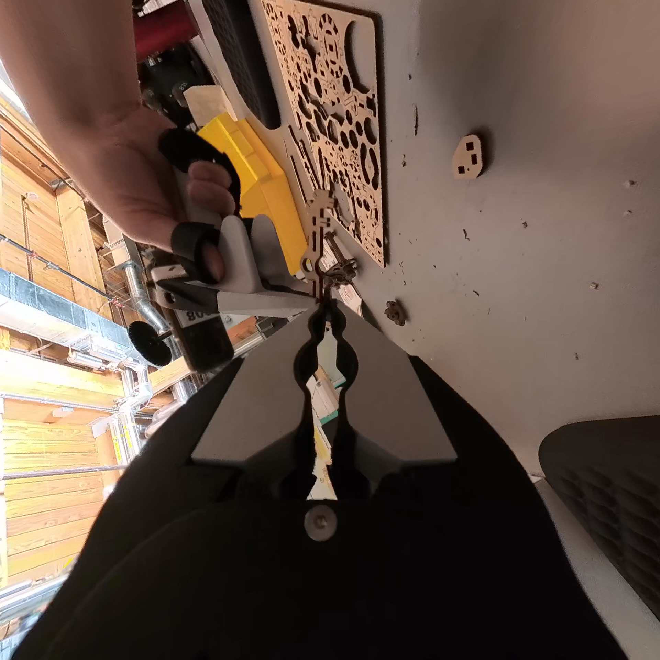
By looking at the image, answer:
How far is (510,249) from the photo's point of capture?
0.451 ft

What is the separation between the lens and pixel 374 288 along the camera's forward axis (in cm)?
37.2

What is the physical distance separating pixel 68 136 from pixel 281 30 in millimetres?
182

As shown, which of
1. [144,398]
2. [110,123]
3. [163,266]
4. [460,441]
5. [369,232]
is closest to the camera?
[460,441]

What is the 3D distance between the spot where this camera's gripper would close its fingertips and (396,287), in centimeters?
16.7

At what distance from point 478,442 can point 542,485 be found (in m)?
0.226

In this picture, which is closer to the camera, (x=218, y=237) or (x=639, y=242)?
(x=639, y=242)

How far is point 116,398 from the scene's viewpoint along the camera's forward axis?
2.992 meters

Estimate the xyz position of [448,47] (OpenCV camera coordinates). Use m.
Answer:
(0.048, -0.115, 0.113)

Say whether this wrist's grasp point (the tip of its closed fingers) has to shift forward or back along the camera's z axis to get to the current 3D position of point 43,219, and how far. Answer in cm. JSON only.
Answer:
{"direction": "forward", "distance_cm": 413.1}

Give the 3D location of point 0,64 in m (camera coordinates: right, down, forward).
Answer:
(-3.947, -3.181, 3.317)

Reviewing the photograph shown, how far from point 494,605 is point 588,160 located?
12.5 cm

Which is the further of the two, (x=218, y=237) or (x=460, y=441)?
(x=218, y=237)

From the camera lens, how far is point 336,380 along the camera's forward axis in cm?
246.5

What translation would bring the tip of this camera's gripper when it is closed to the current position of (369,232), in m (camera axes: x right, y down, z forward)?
(0.040, -0.082, 0.121)

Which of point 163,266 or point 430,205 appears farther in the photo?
point 163,266

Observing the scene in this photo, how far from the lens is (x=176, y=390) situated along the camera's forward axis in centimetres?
345.0

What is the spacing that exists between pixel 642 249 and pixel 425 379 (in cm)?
8.4

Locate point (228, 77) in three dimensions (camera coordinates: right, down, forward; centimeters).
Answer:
(-18.2, -45.0, 49.3)

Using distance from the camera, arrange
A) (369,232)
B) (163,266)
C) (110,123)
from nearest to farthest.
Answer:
(110,123) → (163,266) → (369,232)

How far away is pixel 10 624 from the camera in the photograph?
1472 mm

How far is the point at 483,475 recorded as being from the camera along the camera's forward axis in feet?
0.200

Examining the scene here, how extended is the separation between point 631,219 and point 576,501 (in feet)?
0.548

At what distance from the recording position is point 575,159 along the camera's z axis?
94 millimetres

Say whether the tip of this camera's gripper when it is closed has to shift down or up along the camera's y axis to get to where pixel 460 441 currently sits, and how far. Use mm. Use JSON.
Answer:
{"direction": "down", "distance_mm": 42}

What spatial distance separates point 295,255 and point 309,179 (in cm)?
29.9

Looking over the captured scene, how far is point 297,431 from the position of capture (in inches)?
2.78
